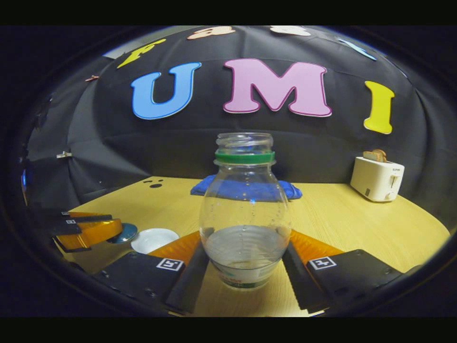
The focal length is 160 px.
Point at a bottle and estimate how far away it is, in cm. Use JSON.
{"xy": [244, 218], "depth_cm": 8.9}
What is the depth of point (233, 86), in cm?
49.8
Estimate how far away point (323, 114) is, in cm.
49.6
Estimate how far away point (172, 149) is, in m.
0.667
